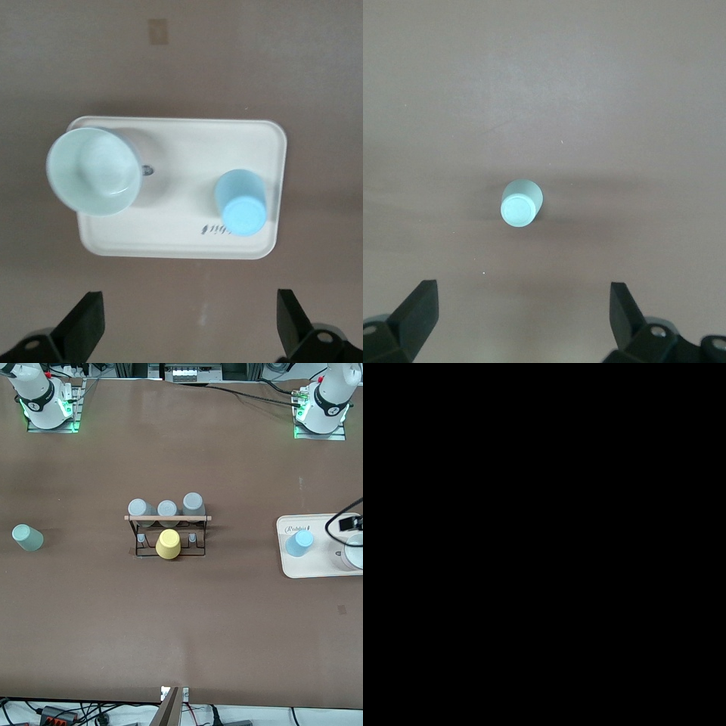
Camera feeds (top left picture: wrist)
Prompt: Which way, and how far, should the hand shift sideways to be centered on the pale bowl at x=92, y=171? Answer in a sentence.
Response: In the left-right direction, the pale bowl at x=92, y=171 is displaced from the claw by 15.4 centimetres to the left.

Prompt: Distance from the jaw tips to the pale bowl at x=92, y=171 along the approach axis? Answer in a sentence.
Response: Along the gripper's pointing direction, the pale bowl at x=92, y=171 lies ahead of the fingertips by 24.9 centimetres.

